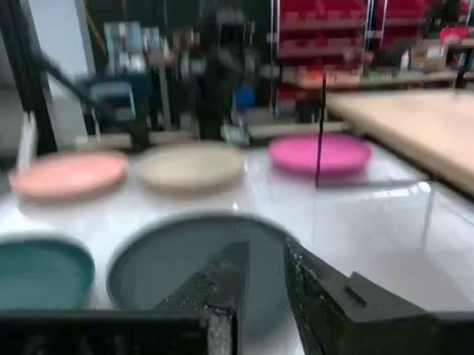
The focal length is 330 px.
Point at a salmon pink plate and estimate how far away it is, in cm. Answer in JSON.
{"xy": [65, 176], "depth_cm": 57.8}
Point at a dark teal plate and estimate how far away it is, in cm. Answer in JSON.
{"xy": [29, 273], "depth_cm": 33.6}
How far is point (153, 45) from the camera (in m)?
2.55
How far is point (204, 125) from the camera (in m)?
0.71
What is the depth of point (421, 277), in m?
0.32
